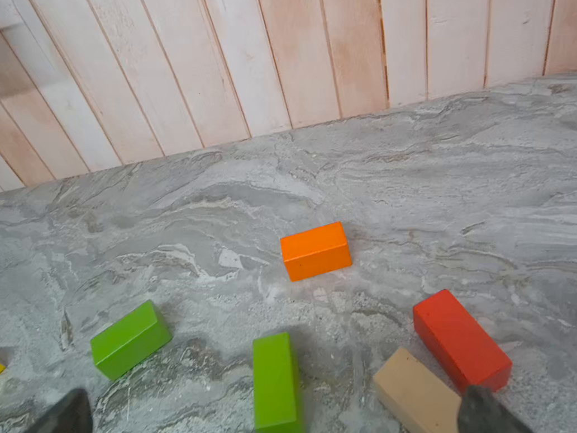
the green brick seen at (137, 336) real width (mm)	40
depth at the tan block seen at (416, 397) (mm)	230
the tan block seen at (416, 397) ↔ the green brick seen at (137, 336) distance (mm)	233
the red brick seen at (476, 362)/the green brick seen at (137, 336) farther from lens	green brick
